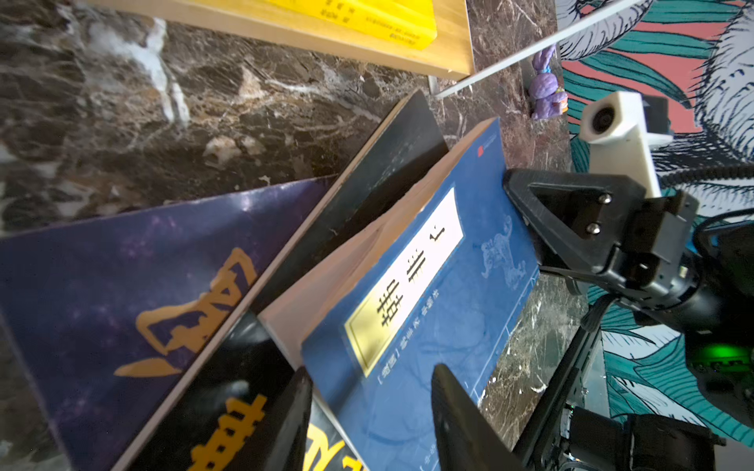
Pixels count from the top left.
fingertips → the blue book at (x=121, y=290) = 8.1 cm
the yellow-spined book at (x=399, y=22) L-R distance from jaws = 1.5 cm to the right
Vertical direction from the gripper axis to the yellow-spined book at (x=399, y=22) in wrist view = Up
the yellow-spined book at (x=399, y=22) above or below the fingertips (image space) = Above
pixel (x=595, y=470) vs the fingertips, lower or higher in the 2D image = Lower
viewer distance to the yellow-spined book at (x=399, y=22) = 13.3 cm
